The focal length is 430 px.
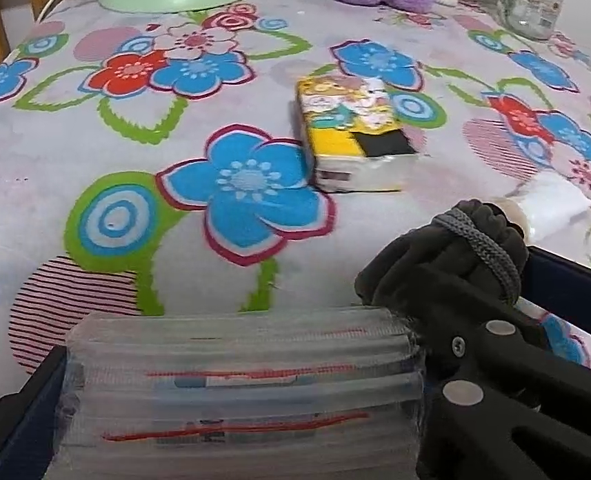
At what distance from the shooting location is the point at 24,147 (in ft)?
0.68

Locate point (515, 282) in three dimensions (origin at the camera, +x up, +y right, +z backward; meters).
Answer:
(-0.014, 0.072, -0.125)

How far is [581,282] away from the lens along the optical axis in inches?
4.49

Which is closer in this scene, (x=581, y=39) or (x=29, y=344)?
(x=29, y=344)

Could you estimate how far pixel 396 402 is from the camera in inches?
3.84

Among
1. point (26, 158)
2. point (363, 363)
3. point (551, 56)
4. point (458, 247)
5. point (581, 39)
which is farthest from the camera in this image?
point (581, 39)

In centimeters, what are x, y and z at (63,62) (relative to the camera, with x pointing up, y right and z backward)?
(14.2, -17.9, -27.6)

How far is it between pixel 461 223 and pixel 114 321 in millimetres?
108

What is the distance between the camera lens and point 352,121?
20.6cm

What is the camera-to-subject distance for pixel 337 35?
34.1 centimetres

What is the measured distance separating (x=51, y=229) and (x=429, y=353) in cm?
16.6

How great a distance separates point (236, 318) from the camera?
0.12 m

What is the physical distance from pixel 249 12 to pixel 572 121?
0.32m

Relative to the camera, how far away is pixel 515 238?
128 millimetres

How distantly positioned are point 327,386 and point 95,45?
1.074ft

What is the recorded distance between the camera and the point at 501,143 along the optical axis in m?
0.26

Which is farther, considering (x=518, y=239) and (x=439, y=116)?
(x=439, y=116)

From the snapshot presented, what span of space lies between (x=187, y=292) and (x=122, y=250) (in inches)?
1.44

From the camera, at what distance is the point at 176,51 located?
0.29 metres

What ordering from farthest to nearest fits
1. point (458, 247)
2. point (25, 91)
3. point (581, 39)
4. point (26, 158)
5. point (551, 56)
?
point (581, 39), point (551, 56), point (25, 91), point (26, 158), point (458, 247)

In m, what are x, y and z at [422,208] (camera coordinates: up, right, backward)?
(0.015, 0.064, -0.207)

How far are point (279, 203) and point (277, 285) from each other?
1.79 inches

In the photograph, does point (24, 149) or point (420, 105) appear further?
point (420, 105)
